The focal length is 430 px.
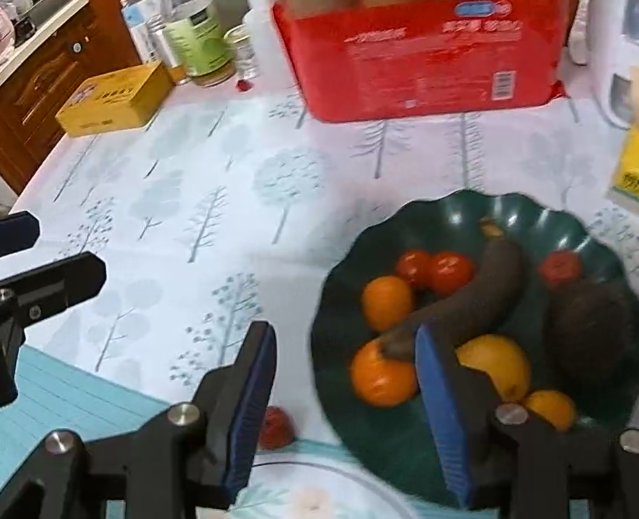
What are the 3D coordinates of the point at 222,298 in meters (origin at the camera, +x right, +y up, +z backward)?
(-0.083, -0.034, -0.360)

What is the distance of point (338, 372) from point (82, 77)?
1589 millimetres

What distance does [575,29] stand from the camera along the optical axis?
1.428 feet

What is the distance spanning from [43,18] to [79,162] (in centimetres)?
114.3

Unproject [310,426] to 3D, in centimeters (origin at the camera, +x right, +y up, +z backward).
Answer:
(-0.7, -11.7, -28.6)

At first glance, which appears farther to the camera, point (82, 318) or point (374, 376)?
point (82, 318)

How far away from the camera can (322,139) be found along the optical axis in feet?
1.448

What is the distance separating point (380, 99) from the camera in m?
0.410

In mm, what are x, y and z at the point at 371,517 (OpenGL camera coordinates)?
(31, -169, -241)

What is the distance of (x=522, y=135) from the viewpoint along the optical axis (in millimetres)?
384

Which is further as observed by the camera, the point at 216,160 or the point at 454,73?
the point at 216,160

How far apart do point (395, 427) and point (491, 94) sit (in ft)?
1.086

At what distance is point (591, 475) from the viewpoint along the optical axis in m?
0.062

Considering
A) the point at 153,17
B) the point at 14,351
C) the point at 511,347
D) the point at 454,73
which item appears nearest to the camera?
the point at 14,351

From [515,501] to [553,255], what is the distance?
266 mm

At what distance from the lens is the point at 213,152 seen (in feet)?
1.555

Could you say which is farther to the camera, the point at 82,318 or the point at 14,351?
the point at 82,318

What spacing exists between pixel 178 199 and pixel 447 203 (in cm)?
28.1

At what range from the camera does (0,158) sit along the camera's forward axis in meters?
1.041

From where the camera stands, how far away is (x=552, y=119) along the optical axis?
386 millimetres

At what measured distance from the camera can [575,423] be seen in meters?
0.224

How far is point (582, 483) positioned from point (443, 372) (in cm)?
4.2

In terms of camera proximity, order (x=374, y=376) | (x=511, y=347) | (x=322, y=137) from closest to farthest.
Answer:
(x=511, y=347)
(x=374, y=376)
(x=322, y=137)
